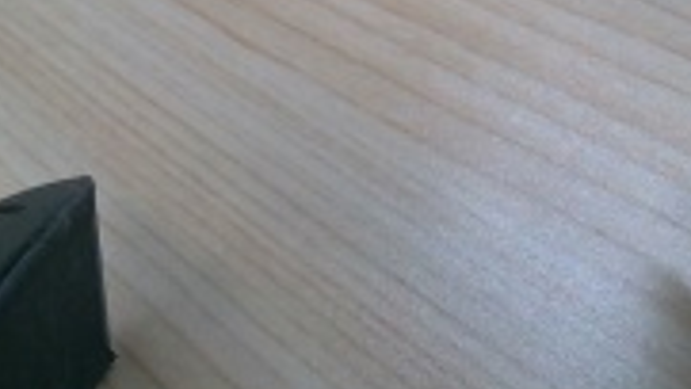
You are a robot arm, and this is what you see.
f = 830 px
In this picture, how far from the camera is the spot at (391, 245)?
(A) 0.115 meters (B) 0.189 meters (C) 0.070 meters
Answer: A
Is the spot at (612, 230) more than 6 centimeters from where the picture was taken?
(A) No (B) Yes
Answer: B
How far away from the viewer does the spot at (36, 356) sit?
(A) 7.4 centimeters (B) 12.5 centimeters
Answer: A
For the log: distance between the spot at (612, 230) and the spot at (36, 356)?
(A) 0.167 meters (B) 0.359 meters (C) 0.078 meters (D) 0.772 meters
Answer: C
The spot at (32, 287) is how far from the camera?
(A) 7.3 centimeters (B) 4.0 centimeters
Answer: A
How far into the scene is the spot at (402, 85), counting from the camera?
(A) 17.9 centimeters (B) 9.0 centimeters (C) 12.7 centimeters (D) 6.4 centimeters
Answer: C
